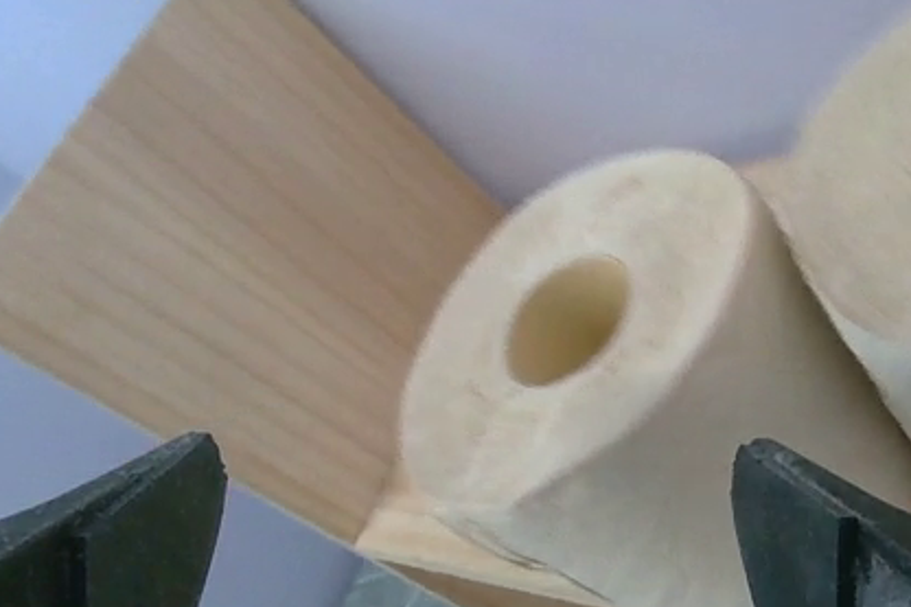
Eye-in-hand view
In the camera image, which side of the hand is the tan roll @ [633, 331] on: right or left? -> right
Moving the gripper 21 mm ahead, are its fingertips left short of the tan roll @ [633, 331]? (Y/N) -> Y
